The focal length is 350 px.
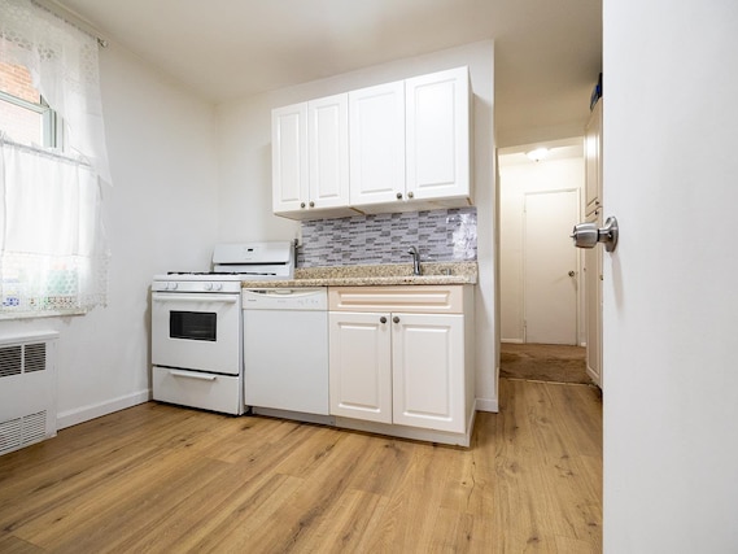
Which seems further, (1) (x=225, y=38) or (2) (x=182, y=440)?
(1) (x=225, y=38)

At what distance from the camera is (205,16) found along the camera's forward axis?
2.12m

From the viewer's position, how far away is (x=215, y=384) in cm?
229

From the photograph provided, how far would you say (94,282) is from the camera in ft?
7.18

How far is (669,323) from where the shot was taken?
399mm

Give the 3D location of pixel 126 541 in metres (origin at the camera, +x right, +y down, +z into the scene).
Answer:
(-0.80, 0.87, 1.15)

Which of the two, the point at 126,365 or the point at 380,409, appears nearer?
the point at 380,409

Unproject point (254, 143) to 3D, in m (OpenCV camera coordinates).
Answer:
(-0.99, -1.16, 3.04)

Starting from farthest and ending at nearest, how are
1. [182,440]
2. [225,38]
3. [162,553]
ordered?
[225,38]
[182,440]
[162,553]

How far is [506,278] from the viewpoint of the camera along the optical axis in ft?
16.6

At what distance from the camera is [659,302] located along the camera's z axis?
43cm

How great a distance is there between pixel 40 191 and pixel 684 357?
2716 mm

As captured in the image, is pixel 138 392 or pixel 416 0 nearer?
pixel 416 0

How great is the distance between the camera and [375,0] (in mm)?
1996

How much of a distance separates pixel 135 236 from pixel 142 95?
104cm

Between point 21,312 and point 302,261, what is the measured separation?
1.68 metres

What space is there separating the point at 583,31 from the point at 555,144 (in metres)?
1.53

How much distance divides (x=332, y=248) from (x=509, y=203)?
3358 millimetres

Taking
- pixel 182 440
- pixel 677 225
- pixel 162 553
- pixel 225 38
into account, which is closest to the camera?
pixel 677 225

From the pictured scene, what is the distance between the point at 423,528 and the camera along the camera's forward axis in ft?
3.93

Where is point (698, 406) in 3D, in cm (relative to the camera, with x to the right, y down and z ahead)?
(32, 13, 34)

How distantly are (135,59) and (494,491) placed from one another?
344 cm

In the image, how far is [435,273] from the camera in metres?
2.43
